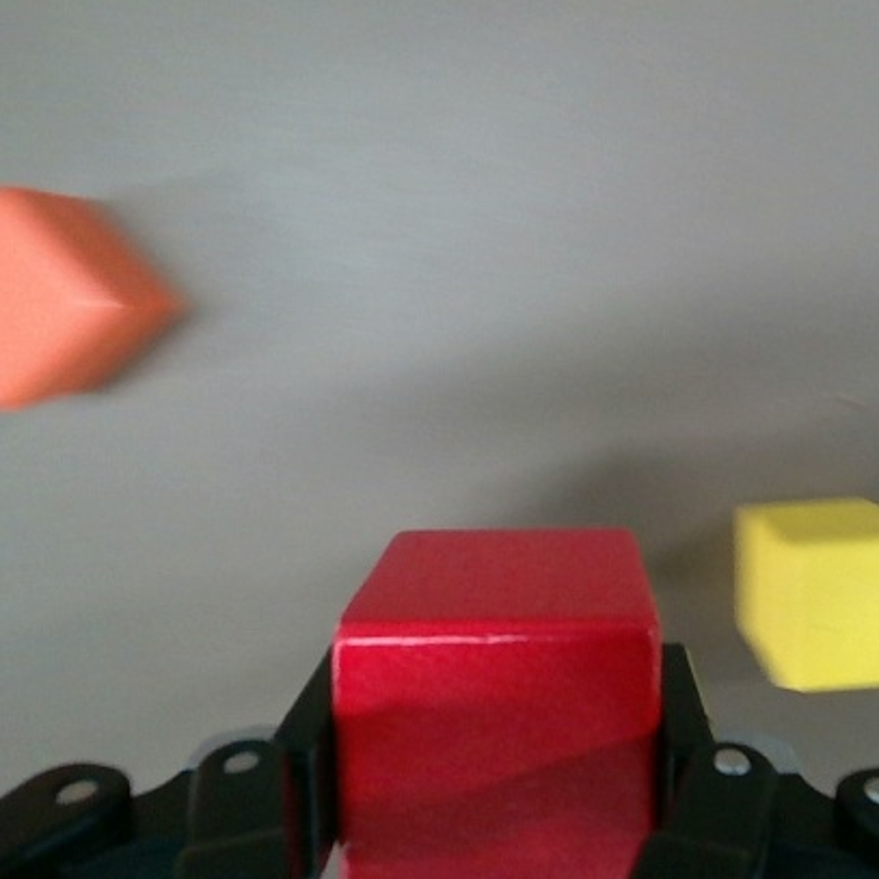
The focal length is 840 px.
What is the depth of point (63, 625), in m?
0.303
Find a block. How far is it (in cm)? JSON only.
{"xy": [497, 653], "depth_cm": 12.4}
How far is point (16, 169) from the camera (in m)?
0.282
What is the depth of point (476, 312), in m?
0.296
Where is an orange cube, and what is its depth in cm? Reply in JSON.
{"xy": [22, 294], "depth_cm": 24.3}
